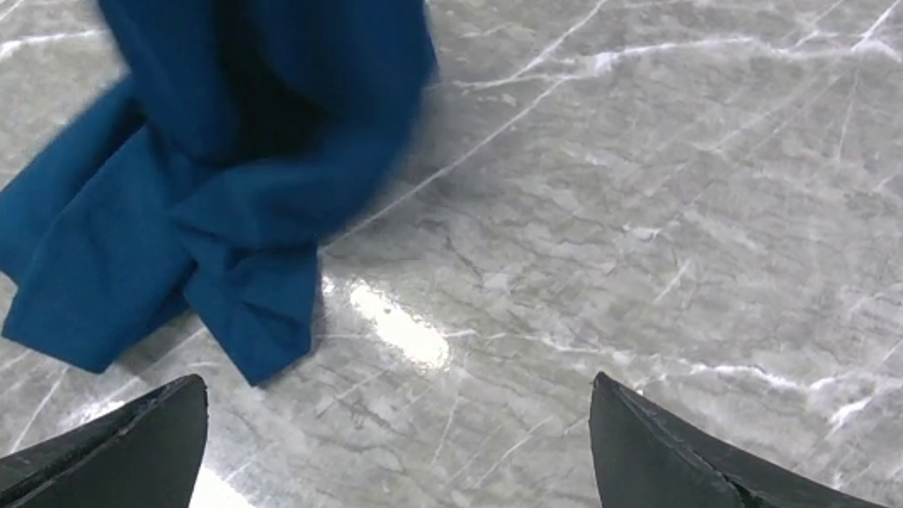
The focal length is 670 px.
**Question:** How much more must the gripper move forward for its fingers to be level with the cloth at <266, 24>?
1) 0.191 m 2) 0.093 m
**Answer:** 1)

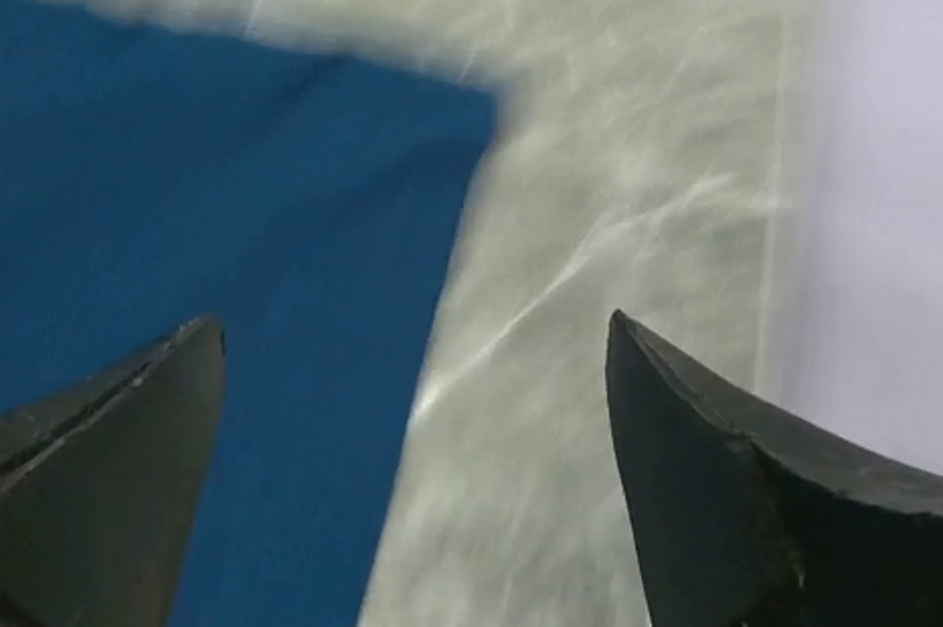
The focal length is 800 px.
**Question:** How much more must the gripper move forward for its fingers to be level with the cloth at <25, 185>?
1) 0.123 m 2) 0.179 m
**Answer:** 1)

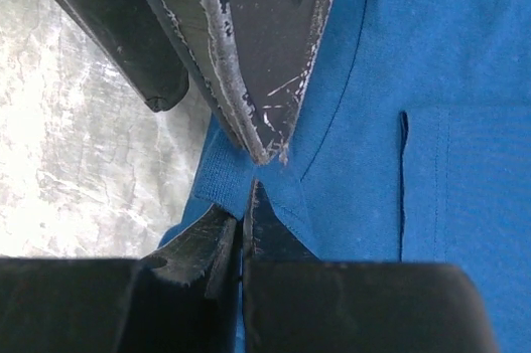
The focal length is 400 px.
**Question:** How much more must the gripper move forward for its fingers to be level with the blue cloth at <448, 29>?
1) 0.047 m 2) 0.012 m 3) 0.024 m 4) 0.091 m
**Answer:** 4)

